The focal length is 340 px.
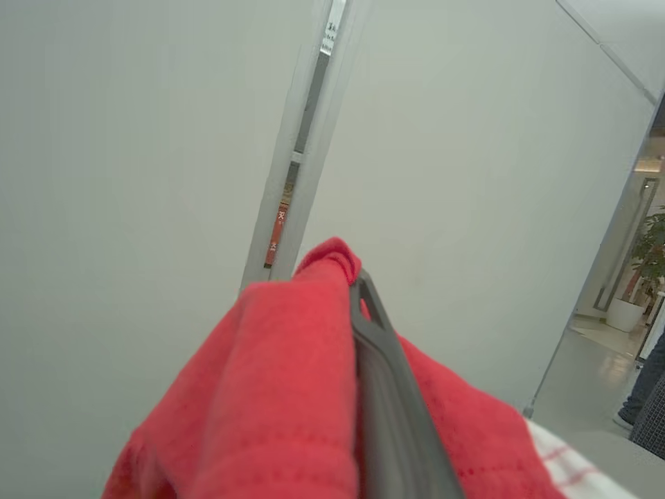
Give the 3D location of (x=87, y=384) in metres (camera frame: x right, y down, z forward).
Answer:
(-0.378, 0.210, 0.515)

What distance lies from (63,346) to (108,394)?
0.350ft

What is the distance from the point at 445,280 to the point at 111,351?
2.173ft

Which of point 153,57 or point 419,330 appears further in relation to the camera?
point 419,330

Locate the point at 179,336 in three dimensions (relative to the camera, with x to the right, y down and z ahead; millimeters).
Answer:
(-252, 144, 558)

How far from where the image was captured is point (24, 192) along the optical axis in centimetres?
42.1

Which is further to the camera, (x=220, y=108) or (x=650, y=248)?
(x=650, y=248)

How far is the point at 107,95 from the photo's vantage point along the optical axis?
16.79 inches

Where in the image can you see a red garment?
(279, 389)

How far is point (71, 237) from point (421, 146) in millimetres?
594

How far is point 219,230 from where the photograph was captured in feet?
1.781

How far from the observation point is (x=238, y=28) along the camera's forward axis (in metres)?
0.464

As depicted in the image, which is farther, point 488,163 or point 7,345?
point 488,163

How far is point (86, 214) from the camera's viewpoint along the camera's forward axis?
0.459 m

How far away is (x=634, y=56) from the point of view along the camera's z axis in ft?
2.828

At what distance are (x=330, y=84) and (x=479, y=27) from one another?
338 millimetres

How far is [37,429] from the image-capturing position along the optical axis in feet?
1.633

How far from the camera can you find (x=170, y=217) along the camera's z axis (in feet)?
1.660
